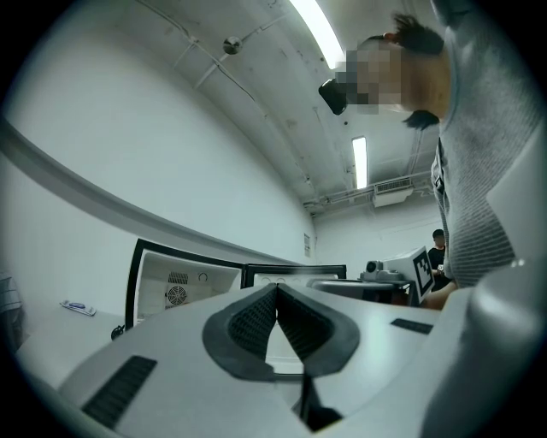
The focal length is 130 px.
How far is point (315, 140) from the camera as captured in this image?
2.002m

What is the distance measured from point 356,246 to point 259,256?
104.13 inches

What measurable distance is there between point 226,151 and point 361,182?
2.318 m

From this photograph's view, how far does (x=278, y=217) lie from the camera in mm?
2133

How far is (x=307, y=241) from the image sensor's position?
3.075m

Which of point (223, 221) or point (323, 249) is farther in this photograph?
point (323, 249)

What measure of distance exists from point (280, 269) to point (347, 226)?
344.0 centimetres

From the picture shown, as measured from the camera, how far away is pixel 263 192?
191.4 cm

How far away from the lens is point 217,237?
3.680 ft

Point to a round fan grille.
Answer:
(177,295)

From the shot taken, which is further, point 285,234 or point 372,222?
point 372,222

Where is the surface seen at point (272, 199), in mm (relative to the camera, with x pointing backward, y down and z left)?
(-2083, -336, 26)

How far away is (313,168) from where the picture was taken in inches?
102.44

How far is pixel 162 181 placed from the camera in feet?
2.563

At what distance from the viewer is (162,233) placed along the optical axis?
0.836m

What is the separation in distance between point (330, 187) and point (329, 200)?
50.2 cm

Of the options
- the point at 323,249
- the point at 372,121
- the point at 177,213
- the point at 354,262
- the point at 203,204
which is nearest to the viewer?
the point at 177,213

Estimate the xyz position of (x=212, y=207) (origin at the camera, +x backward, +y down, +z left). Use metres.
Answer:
(-1.132, -0.120, 0.571)
